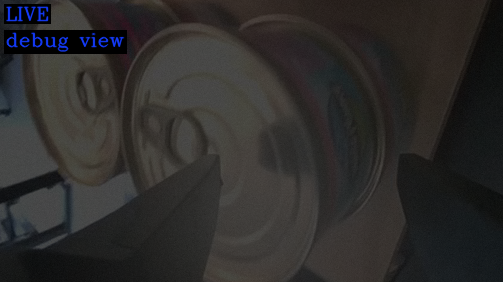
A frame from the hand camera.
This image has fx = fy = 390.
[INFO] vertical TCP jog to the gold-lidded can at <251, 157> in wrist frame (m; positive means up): 0.001
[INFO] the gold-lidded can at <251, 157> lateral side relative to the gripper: left
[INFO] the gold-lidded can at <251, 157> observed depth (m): 0.117
